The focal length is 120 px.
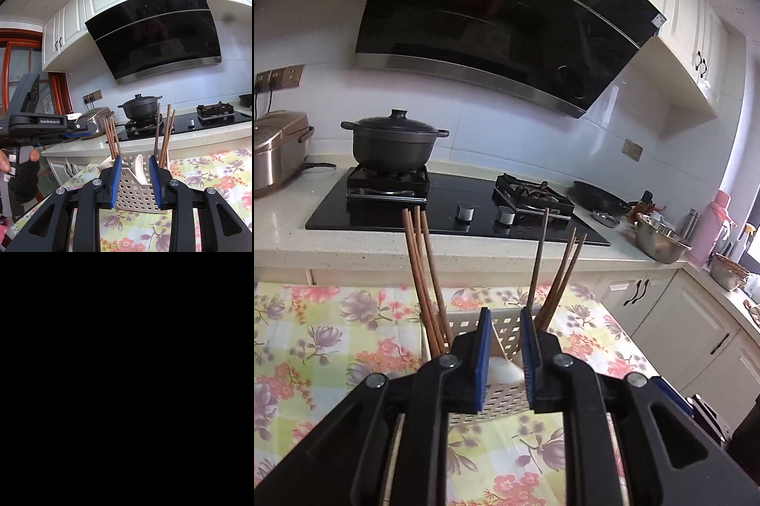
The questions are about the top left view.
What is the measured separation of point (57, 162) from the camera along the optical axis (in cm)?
87.9

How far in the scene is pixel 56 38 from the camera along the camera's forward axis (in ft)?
2.80

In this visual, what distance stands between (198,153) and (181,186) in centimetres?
43.8

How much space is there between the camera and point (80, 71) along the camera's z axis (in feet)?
4.13

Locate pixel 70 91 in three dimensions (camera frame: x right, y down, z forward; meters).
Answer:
(-0.709, -0.438, 1.396)

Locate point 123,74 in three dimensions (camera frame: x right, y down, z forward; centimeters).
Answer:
(-2.4, -42.4, 94.7)

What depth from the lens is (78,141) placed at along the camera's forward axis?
3.214 feet

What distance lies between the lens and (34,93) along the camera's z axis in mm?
157

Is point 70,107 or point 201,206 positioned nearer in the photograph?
point 201,206

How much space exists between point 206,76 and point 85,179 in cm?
110.8

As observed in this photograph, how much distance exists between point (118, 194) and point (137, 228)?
9.9 cm

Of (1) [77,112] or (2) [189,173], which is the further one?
(1) [77,112]

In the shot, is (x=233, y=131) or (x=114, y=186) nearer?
(x=114, y=186)

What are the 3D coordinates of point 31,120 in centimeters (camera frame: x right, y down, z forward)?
(-11.6, -0.8, 11.6)

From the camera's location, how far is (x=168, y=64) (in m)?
0.80

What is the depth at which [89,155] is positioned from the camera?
25.44 inches

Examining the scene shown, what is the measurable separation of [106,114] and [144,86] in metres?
0.41

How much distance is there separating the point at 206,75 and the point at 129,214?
1.06 metres

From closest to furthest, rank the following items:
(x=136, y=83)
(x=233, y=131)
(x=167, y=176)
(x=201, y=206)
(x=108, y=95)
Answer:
(x=201, y=206) → (x=167, y=176) → (x=233, y=131) → (x=136, y=83) → (x=108, y=95)

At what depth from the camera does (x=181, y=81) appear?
0.89m

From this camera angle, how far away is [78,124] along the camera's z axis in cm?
18.9

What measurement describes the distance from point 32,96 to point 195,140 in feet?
1.61

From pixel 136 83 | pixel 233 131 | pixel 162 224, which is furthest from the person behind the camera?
pixel 136 83
